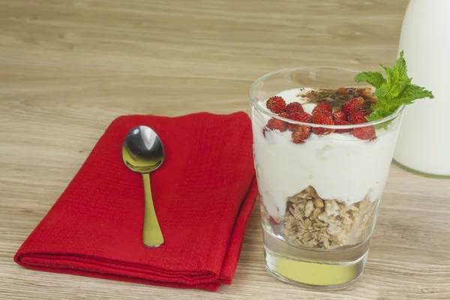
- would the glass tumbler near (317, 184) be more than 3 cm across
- Yes.
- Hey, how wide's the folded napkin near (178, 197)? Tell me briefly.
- I'd say 11.6 cm.
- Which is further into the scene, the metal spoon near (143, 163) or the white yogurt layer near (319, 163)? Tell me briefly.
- The metal spoon is further.
